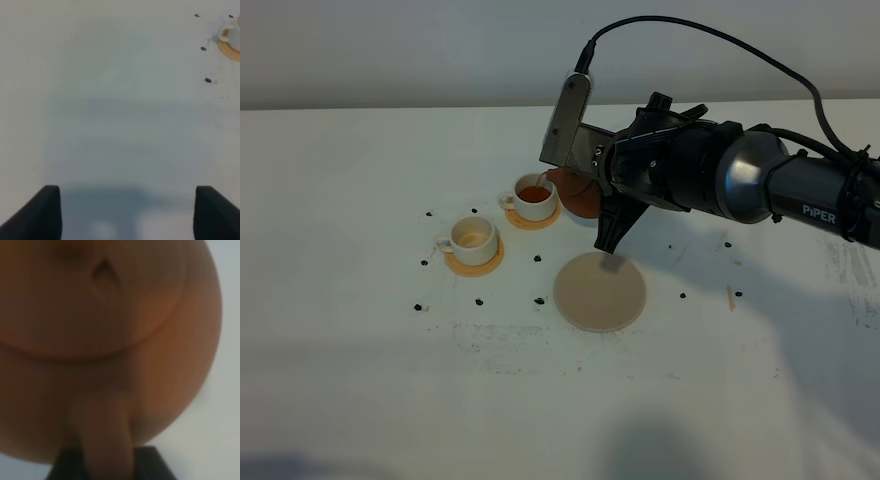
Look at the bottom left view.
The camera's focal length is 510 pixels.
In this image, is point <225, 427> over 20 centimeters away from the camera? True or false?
true
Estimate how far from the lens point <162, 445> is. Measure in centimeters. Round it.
28 centimeters
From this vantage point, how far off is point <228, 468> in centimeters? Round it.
32 centimeters
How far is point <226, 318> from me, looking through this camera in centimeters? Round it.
30 centimeters
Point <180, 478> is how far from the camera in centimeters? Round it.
29 centimeters
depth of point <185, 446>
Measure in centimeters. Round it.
29 centimeters
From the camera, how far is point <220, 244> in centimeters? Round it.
30 centimeters
